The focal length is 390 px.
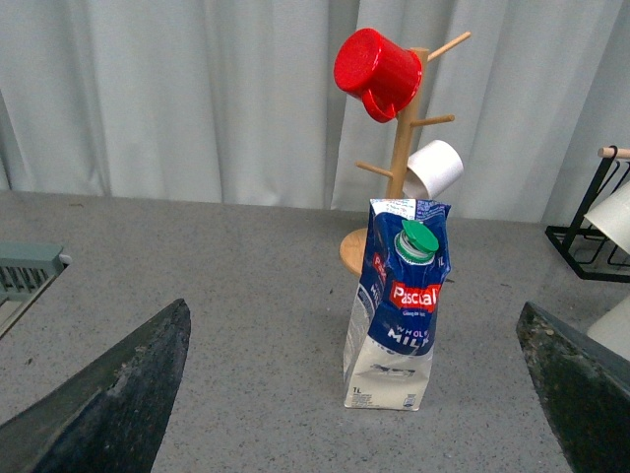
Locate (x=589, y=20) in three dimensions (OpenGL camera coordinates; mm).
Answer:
(376, 304, -534)

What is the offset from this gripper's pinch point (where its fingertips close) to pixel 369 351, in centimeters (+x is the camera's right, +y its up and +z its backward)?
(3.6, -7.2, -22.6)

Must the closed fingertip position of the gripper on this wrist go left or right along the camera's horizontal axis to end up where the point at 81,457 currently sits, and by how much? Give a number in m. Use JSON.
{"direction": "left", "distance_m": 0.047}

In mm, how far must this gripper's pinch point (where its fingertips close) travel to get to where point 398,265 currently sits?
192

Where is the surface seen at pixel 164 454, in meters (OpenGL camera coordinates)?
(-0.129, -0.183, -0.336)

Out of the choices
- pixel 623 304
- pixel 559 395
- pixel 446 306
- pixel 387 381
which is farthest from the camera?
pixel 446 306

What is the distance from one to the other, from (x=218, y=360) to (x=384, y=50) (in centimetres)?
36.3

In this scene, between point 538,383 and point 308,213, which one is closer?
point 538,383

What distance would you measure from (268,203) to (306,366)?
36.7cm

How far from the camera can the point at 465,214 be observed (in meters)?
0.720

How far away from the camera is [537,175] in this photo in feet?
2.189

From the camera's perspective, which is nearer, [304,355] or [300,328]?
[304,355]

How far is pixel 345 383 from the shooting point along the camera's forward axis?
0.404 m

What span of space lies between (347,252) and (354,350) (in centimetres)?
22.4

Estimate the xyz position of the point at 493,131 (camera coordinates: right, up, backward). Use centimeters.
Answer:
(28.9, 17.9, -63.0)

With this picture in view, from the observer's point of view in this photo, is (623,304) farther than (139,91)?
No

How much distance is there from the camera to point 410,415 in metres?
0.382

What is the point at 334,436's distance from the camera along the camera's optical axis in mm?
360

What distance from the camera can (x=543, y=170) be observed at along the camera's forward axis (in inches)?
26.10

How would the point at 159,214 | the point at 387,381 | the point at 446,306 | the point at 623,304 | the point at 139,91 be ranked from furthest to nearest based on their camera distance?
the point at 159,214, the point at 139,91, the point at 446,306, the point at 623,304, the point at 387,381

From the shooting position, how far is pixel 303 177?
0.684 meters

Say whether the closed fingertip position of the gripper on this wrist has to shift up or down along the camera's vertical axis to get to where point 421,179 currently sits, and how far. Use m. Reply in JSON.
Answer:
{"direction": "up", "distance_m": 0.100}

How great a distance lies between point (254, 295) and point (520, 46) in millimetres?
514

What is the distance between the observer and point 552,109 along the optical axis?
0.600m

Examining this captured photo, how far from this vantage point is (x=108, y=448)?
0.067 m

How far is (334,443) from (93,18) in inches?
25.14

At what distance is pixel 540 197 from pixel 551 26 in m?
0.278
